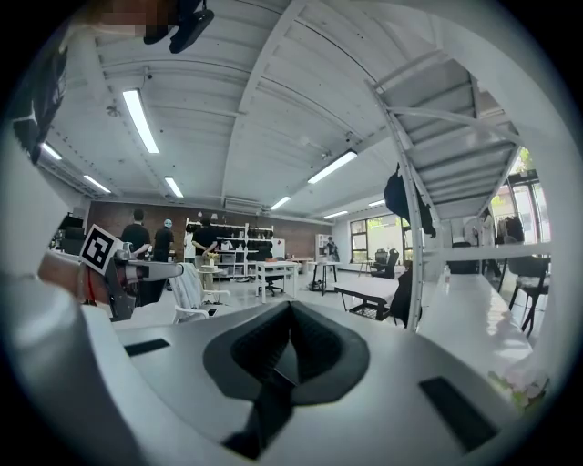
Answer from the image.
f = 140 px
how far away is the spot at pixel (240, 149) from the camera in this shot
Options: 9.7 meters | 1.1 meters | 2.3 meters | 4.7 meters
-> 2.3 meters
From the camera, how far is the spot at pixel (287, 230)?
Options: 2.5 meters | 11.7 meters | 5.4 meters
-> 5.4 meters
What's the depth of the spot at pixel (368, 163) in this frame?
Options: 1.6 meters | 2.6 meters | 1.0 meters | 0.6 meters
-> 2.6 meters
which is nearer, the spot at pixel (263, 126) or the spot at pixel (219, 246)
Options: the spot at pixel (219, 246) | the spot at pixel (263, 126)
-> the spot at pixel (263, 126)
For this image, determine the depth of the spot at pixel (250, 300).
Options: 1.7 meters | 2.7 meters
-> 2.7 meters
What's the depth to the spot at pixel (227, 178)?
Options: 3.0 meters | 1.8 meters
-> 3.0 meters
